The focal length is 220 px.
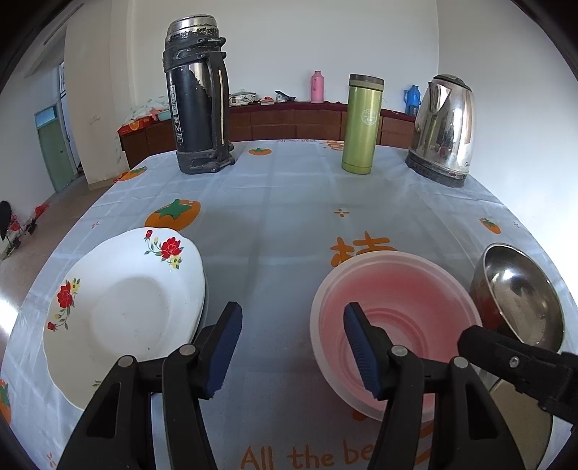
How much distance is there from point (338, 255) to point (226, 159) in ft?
1.024

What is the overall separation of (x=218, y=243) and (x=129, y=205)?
240 mm

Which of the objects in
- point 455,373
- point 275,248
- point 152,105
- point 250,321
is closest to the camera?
point 455,373

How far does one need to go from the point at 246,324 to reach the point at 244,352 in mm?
24

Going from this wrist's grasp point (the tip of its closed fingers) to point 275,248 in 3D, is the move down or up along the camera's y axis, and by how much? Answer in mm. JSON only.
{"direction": "up", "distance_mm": 35}

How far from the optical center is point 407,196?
1.049ft

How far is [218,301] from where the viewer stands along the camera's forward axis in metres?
0.180

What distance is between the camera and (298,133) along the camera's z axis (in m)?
1.846

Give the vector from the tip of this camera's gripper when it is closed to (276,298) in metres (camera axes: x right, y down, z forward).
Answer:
(-0.012, 0.006, 0.053)

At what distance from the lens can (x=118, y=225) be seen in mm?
271

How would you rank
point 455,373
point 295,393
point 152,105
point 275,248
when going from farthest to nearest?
1. point 152,105
2. point 275,248
3. point 295,393
4. point 455,373

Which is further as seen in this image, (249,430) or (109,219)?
(109,219)

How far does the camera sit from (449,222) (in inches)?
10.63

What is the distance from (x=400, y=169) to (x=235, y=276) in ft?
1.323

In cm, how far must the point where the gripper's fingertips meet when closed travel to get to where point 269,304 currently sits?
5.3

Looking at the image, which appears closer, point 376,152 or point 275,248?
point 275,248

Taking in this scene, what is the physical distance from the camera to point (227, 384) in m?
0.128

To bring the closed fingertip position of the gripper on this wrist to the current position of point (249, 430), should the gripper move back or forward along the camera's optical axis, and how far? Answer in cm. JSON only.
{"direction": "back", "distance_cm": 2.6}

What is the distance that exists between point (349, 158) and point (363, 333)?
14.08 inches

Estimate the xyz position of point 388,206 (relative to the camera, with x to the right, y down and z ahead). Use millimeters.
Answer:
(140, -62, 295)

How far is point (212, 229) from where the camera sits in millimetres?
255

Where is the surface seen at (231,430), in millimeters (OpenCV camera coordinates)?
(-39, 115, 103)

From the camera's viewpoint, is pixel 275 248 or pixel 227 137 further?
pixel 227 137

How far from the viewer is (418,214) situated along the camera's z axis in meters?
0.283

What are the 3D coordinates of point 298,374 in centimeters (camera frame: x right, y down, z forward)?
(0.5, 8.6, 13.6)

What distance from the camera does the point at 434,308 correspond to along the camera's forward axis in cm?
13.5

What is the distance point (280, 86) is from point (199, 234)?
227.9 cm
